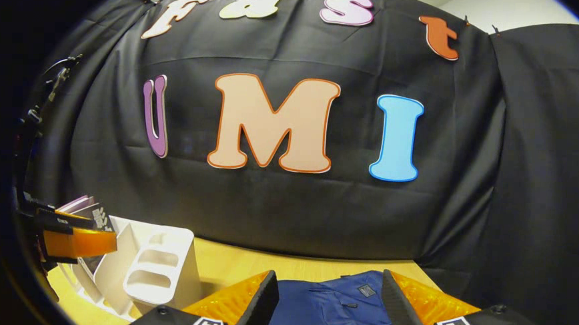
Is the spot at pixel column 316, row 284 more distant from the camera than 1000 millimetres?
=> No.
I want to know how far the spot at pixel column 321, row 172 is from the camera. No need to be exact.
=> Approx. 611 millimetres.
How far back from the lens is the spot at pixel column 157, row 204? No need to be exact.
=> Approx. 662 millimetres.
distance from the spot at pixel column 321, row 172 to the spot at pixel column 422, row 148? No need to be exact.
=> Approx. 347 millimetres.
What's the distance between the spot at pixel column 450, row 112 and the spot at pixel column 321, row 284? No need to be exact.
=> Approx. 757 millimetres.
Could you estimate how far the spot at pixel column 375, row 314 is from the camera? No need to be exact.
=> Approx. 292 millimetres.
